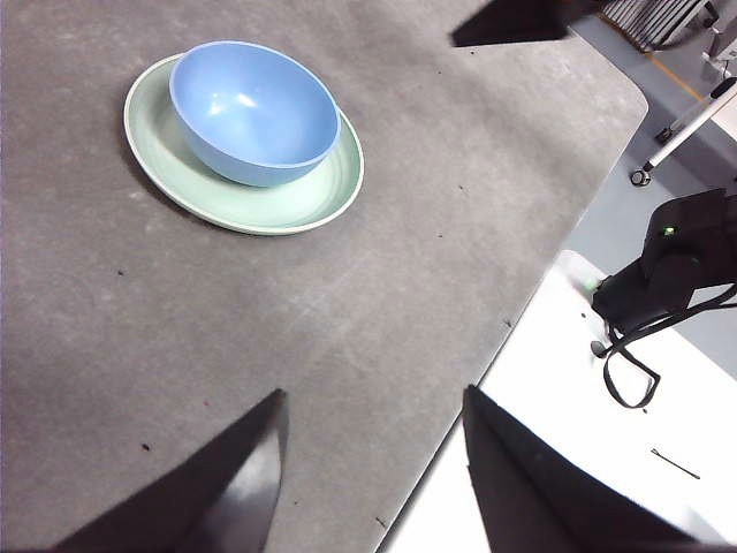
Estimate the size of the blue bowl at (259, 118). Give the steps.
True size ~ 13.2 cm
Opposite edges: (191, 51), (310, 170)
Size in the image = sqrt((310 - 191)**2 + (170 - 51)**2) = 168 px
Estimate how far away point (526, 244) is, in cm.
55.8
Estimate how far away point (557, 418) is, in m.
0.453
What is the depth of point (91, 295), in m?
0.349
